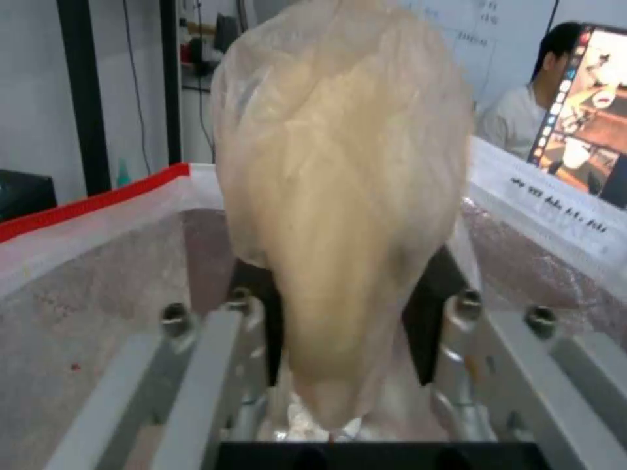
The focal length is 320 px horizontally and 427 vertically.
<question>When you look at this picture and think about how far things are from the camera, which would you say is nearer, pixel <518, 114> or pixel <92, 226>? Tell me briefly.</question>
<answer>Pixel <92, 226> is the nearer one.</answer>
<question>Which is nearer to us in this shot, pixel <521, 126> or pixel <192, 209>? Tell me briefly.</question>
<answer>Pixel <192, 209> is closer.</answer>
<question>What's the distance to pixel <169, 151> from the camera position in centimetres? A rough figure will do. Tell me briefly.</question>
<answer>That's 130 cm.</answer>
